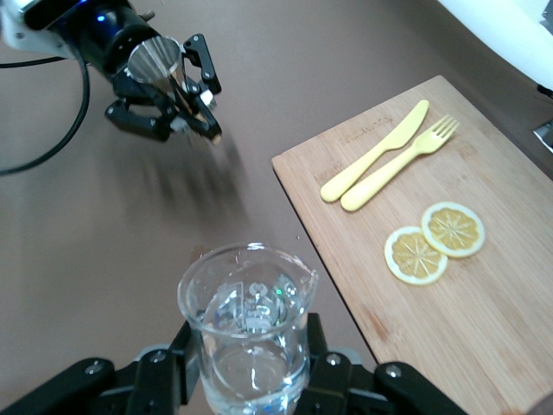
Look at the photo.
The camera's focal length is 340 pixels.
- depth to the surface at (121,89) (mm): 294
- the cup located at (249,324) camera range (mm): 135
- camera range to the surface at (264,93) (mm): 477
